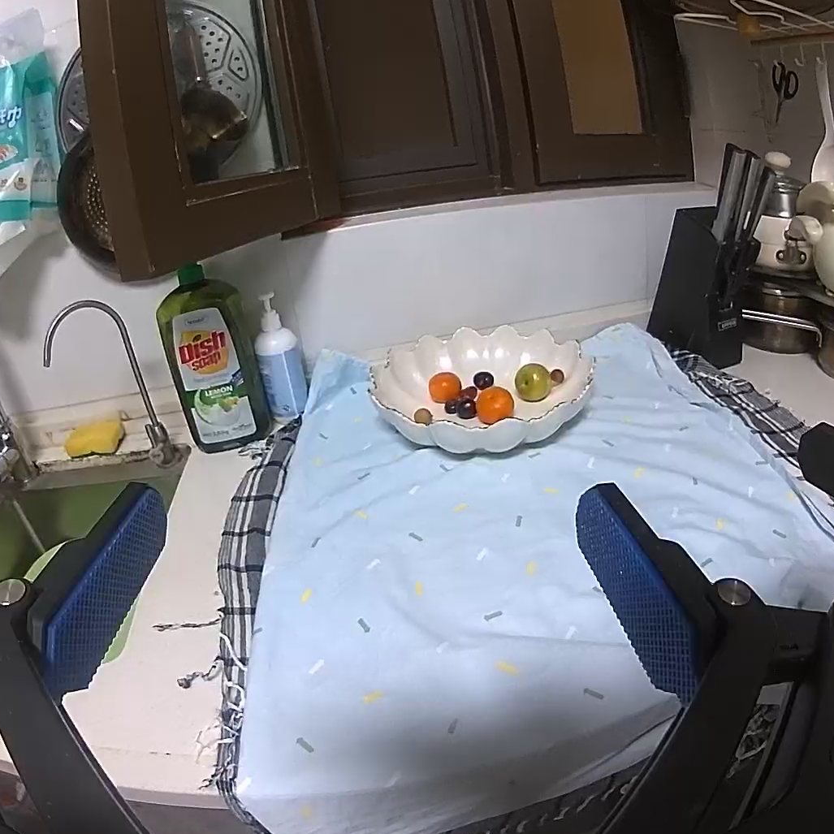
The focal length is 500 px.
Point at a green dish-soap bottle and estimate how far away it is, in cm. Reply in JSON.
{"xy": [198, 317], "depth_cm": 58.3}
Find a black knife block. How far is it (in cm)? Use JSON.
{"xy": [694, 310], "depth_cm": 62.3}
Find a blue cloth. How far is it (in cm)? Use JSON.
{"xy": [447, 670], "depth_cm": 29.1}
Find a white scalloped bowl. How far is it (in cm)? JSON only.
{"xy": [401, 380], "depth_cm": 68.1}
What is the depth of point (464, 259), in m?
0.719
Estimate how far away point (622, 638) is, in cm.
28.1
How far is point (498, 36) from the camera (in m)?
0.670
